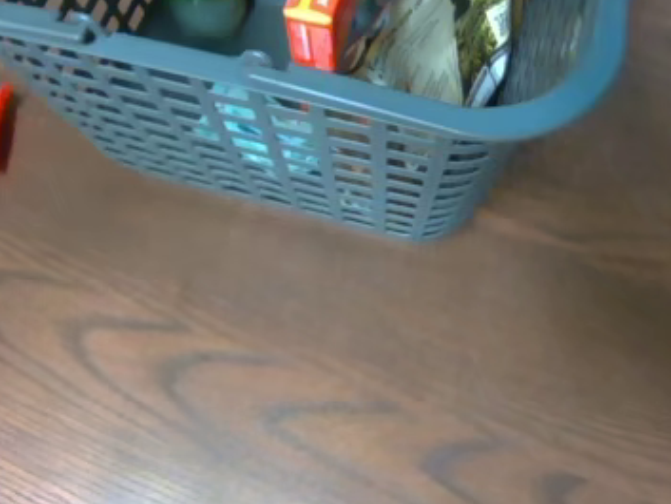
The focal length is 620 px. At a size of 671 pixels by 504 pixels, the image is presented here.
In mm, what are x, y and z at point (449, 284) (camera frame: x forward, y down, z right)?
(549, 29, 102)

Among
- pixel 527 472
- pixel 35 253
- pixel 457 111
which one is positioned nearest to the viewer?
pixel 457 111

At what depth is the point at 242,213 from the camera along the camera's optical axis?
58.3cm

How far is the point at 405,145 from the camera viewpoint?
345mm

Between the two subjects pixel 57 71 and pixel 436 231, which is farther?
pixel 436 231

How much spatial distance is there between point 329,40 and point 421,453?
0.331 metres

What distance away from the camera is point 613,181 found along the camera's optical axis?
575 millimetres

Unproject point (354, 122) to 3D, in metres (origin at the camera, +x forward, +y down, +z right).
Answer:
(0.336, -0.070, 0.010)

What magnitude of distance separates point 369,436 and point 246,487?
108 mm

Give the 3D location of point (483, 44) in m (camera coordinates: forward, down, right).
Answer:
(0.488, -0.165, 0.118)

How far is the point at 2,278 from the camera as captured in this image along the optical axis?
22.50 inches

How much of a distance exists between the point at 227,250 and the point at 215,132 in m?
0.170

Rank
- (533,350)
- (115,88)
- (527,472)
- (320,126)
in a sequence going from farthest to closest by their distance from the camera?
1. (533,350)
2. (527,472)
3. (115,88)
4. (320,126)

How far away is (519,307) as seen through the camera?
538 mm

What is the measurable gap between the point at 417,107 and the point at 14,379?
44.1 cm

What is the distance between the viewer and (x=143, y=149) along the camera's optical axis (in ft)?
1.698

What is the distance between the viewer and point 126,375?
1.753 ft

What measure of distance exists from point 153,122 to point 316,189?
5.09 inches

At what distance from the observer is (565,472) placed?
0.489 metres

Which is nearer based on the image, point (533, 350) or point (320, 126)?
point (320, 126)

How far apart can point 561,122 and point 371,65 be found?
0.142m

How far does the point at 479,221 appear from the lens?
568mm

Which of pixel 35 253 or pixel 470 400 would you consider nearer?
pixel 470 400
